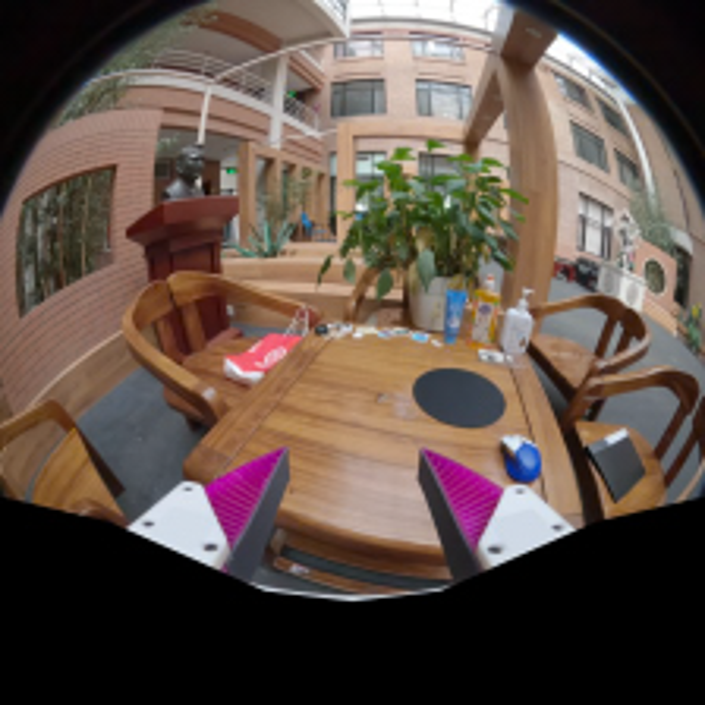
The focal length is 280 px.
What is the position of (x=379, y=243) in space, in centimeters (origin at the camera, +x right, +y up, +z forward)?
(12.2, 50.2, 121.4)

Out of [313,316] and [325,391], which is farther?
[313,316]

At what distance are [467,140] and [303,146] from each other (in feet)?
14.75

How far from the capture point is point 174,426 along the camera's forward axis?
3.967 ft

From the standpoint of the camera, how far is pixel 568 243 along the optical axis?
5102 mm

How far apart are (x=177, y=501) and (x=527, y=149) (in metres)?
2.12

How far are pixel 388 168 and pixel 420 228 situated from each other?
29.9 cm

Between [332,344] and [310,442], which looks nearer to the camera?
[310,442]

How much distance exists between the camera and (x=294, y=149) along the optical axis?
539.7 centimetres

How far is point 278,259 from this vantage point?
2550mm

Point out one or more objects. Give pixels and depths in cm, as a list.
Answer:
- round wooden table (347, 410): 52.9 cm
- potted plant (426, 221): 103.0 cm

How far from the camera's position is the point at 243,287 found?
3.651 ft

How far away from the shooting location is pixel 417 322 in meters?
1.30

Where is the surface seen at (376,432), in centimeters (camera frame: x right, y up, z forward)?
(4.1, -14.5, 47.7)

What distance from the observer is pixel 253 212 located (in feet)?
15.98

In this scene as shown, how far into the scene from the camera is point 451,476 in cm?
12.0

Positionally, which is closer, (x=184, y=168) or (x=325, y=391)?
(x=325, y=391)

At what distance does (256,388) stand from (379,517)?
386 mm
